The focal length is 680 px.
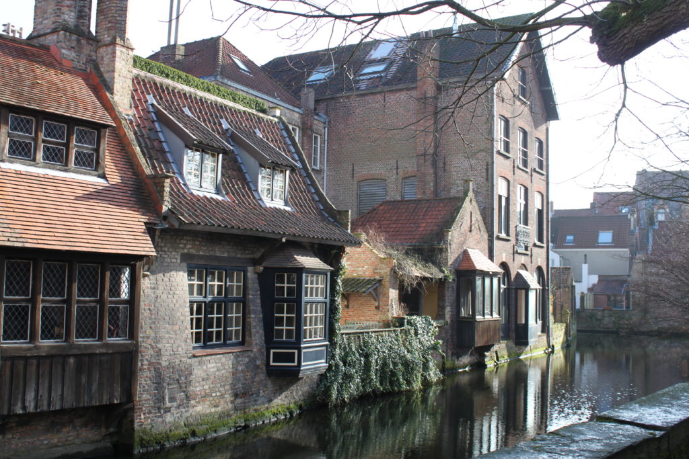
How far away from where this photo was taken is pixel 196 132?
13.8 m

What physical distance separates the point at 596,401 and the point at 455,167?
38.7 ft

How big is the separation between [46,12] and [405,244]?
14.3 meters

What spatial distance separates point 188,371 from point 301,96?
754 inches

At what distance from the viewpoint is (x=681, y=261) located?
1959 cm

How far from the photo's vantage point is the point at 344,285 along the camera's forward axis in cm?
2092

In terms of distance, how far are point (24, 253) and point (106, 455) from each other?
11.7 feet

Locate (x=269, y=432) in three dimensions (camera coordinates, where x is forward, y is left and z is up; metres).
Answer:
(13.16, 1.46, -3.96)

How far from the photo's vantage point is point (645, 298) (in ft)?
68.4

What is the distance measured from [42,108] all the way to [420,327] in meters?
12.6

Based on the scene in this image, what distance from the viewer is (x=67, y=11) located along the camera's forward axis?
12.7 metres

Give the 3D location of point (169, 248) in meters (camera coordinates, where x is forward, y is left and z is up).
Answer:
(12.14, 3.15, -0.35)

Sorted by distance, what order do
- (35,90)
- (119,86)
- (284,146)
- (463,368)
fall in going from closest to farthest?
(35,90)
(119,86)
(284,146)
(463,368)

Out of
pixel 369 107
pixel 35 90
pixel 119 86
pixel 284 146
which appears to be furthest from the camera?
pixel 369 107

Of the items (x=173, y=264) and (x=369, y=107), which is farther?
(x=369, y=107)

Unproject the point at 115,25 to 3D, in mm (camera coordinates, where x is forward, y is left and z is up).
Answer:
(12875, 4363, 3883)

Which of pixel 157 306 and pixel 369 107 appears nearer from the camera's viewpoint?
pixel 157 306

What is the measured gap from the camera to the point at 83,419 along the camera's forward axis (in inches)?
416

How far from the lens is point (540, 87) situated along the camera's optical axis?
3306 cm

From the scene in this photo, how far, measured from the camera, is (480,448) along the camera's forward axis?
12.6m

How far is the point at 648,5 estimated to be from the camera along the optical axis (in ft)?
17.0

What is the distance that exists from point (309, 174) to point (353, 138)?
12682 mm
